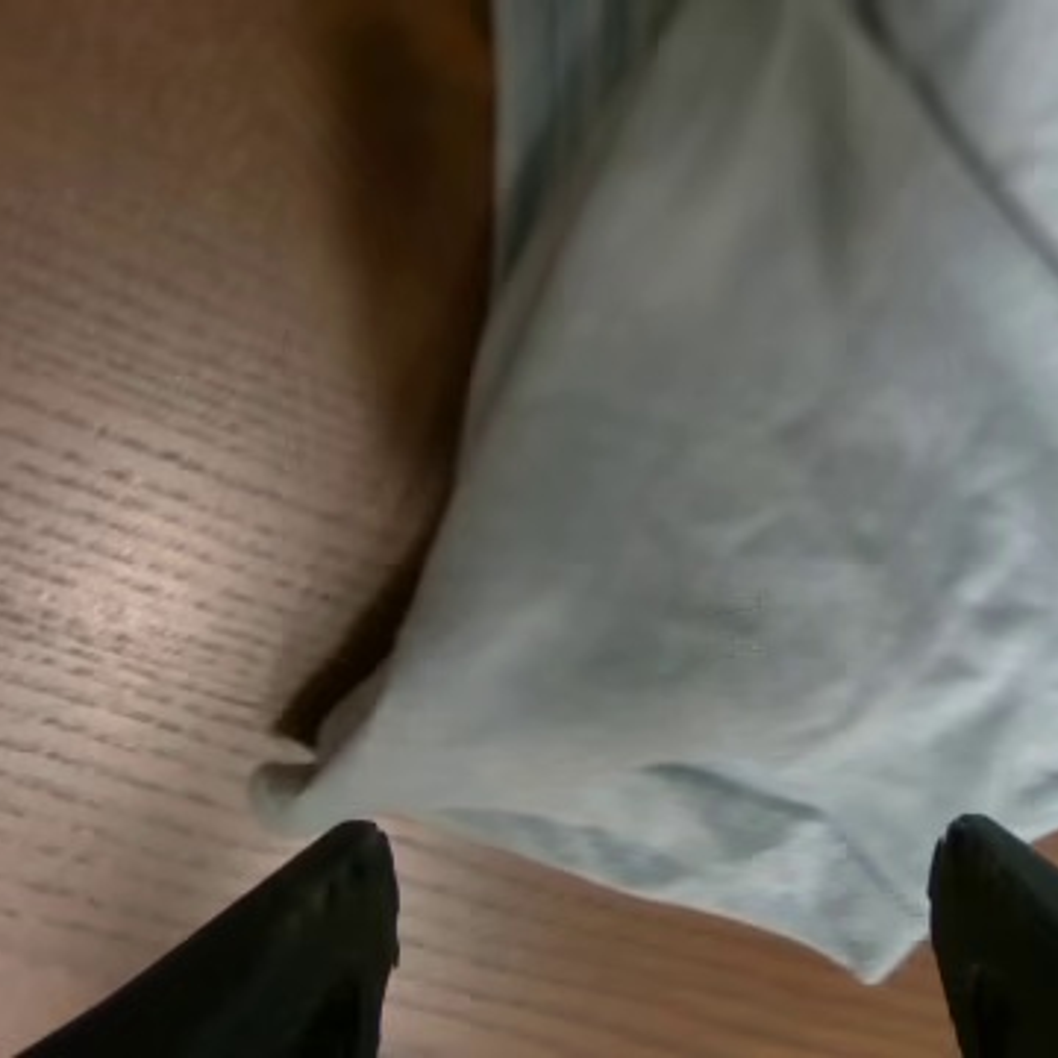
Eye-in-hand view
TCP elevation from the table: 8.9 centimetres
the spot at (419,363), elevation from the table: 0.0 centimetres
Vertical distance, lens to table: 16.4 centimetres
